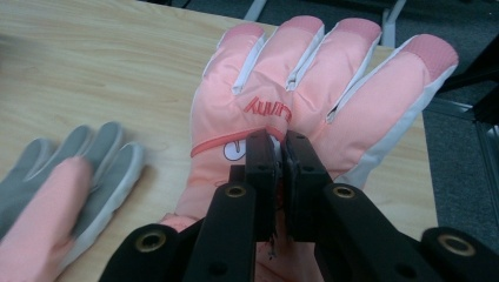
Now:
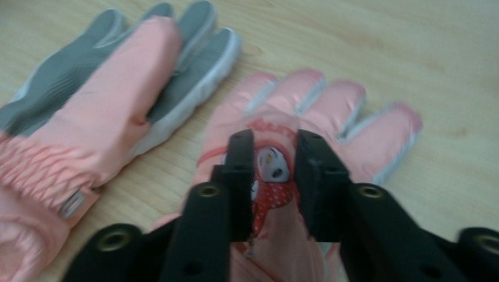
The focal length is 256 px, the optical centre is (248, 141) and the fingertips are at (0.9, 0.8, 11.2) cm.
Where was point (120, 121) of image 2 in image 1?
[43, 253]
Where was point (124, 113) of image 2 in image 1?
[46, 246]
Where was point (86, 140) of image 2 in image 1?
[18, 272]
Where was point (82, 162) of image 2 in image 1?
out of view
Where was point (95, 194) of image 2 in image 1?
out of view
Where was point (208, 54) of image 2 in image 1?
[119, 168]
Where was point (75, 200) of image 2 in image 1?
out of view
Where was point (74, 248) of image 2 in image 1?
out of view
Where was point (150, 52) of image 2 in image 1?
[64, 190]
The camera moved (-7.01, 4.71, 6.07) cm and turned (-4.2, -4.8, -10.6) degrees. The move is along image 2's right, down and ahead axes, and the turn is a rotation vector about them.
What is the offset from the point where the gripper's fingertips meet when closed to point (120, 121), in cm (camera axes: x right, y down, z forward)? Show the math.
Match in image 1: (43, 253)
Lens distortion: small
Corrected for the turn = (43, 253) rotated by (4.2, 4.8, 10.6) degrees = (66, 191)
Disparity in y = 191 − 121 = 70 px
Pixels from centre = 191 − 141 = 50 px
Depth = (focal length × move down − pixels from centre × move ahead) / disparity = (256 × 4.71 − 50 × 6.07) / 70 = (1205.76 − 303.5) / 70 = 902.26 / 70 = 12.9 cm
Right of the camera = (x − centre x) × depth / focal length = (120 − 248) × 12.9 / 256 = -6.5 cm
Down from the camera = (y − centre y) × depth / focal length = (121 − 141) × 12.9 / 256 = -1.0 cm
From the fingertips = (right, down, depth) − fingertips = (-6.5, -1.0, 12.9) − (0.9, 0.8, 11.2) = (-7.4, -1.8, 1.7) cm
Would the fingertips close on that exact spot? no
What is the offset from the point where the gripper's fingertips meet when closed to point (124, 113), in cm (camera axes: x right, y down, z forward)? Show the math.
Match in image 1: (46, 246)
Lens distortion: small
Corrected for the turn = (46, 246) rotated by (4.2, 4.8, 10.6) degrees = (70, 186)
Disparity in y = 186 − 113 = 73 px
Pixels from centre = 186 − 141 = 45 px
Depth = (focal length × move down − pixels from centre × move ahead) / disparity = (256 × 4.71 − 45 × 6.07) / 73 = (1205.76 − 273.15) / 73 = 932.61 / 73 = 12.8 cm
Right of the camera = (x − centre x) × depth / focal length = (124 − 248) × 12.8 / 256 = -6.2 cm
Down from the camera = (y − centre y) × depth / focal length = (113 − 141) × 12.8 / 256 = -1.4 cm
From the fingertips = (right, down, depth) − fingertips = (-6.2, -1.4, 12.8) − (0.9, 0.8, 11.2) = (-7.1, -2.2, 1.6) cm
Would the fingertips close on that exact spot? no
